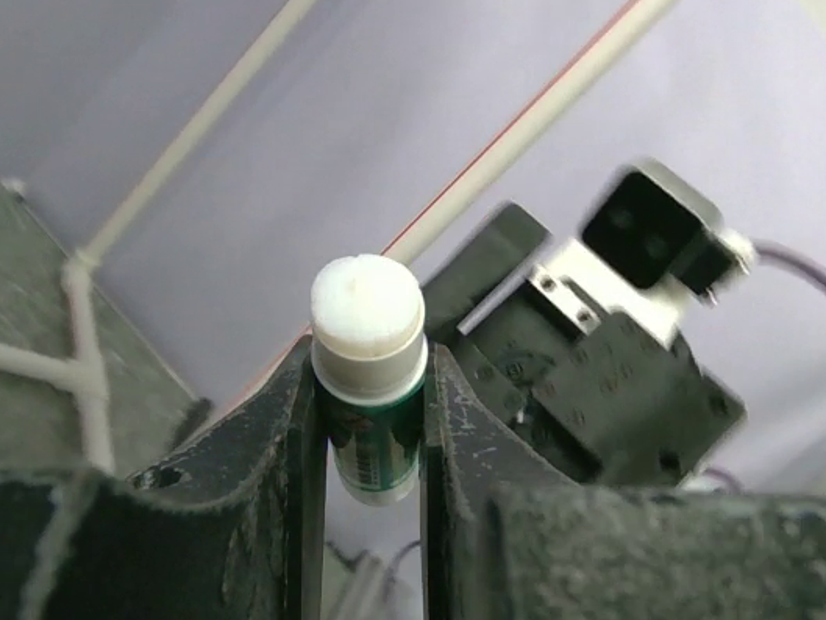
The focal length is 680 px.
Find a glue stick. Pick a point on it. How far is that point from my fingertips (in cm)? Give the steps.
Where the fingertips would meet: at (382, 353), depth ≈ 14.9 cm
Glue stick: at (369, 305), depth ≈ 10.0 cm
Forward = object depth - fingertip depth = 10.0 - 14.9 = -4.9 cm
Right of the fingertips ≈ 0.0 cm
Down from the fingertips ≈ -1.3 cm
Total distance = √(forward² + right² + down²) = √((-4.9)² + 0.0² + (-1.3)²) = 5.1 cm
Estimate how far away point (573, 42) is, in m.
0.809
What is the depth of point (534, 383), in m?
0.259
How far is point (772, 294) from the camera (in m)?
0.838
